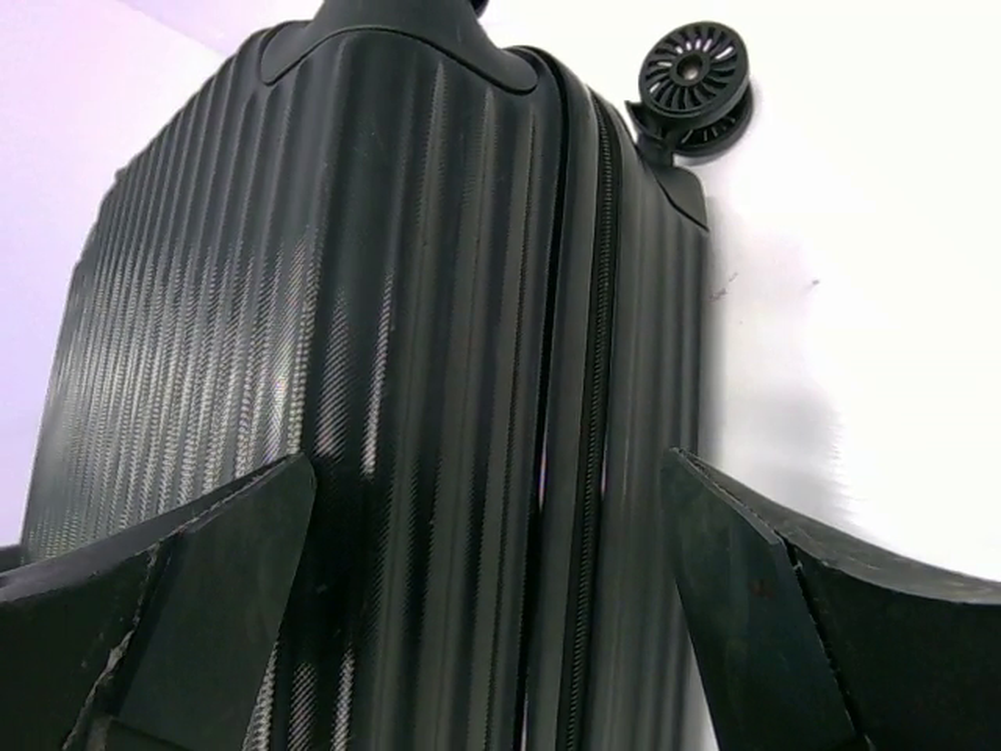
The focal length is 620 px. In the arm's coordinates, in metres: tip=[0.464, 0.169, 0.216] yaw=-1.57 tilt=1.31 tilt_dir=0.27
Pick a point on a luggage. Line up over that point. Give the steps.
Luggage: pixel (398, 258)
Going straight down, the gripper lands at: (792, 512)
Offset right in the picture ≈ -0.006 m
Offset up in the picture ≈ 0.048 m
Picture right, in the arm's axes = (cos(yaw), sin(yaw)) = (cos(-1.57), sin(-1.57)) = (0.001, -1.000)
Picture up, in the arm's axes = (-sin(yaw), cos(yaw)) = (1.000, 0.001)
Move = offset right · picture right + offset up · picture up = -0.006 · (0.001, -1.000) + 0.048 · (1.000, 0.001) = (0.048, 0.006) m
Target = tip + move = (0.464, 0.169) + (0.048, 0.006) = (0.512, 0.175) m
Length of the move = √(0.048² + 0.006²) = 0.048 m
Lined up before the move (within 0.02 m)? 0.048 ≥ 0.02, so no
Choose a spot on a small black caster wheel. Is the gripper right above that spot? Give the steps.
Small black caster wheel: pixel (696, 94)
Going straight down, the gripper lands at: (792, 512)
Offset right in the picture ≈ 0.000 m
Offset up in the picture ≈ 0.204 m
Picture right, in the arm's axes = (cos(yaw), sin(yaw)) = (cos(-1.57), sin(-1.57)) = (0.001, -1.000)
Picture up, in the arm's axes = (-sin(yaw), cos(yaw)) = (1.000, 0.001)
Move = offset right · picture right + offset up · picture up = 0.000 · (0.001, -1.000) + 0.204 · (1.000, 0.001) = (0.204, 0.000) m
Target = tip + move = (0.464, 0.169) + (0.204, 0.000) = (0.668, 0.169) m
Length of the move = √(0.204² + 0.000²) = 0.204 m
Lined up (within 0.02 m)? 0.204 ≥ 0.02, so no
